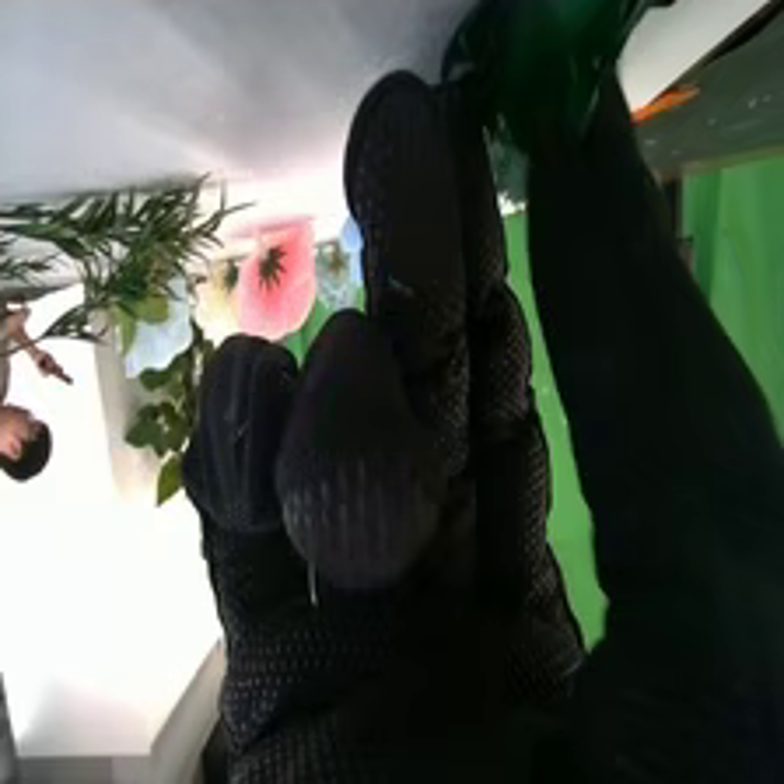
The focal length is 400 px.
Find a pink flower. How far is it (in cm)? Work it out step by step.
Pixel: (274, 288)
Endpoints: (239, 280), (313, 280)
Size in the image = 313 - 239 = 74 px
Real size ~ 4.2 cm
Distance from the camera = focal length * real size / size in the image = 400 * 4.2 / 74 = 22.7 cm
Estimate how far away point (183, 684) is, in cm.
289.0
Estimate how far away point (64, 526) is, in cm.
252.9
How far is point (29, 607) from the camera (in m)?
2.598
